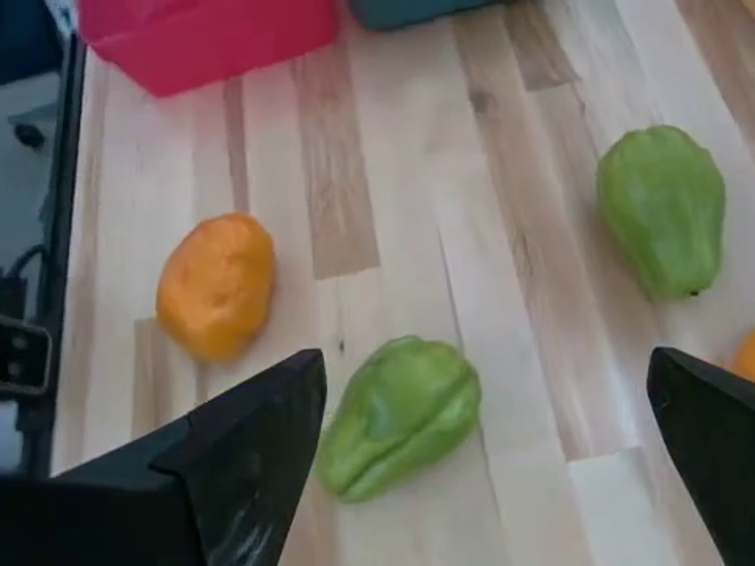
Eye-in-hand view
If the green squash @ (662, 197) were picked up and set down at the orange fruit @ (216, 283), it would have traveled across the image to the left.
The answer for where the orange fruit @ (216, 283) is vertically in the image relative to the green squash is down.
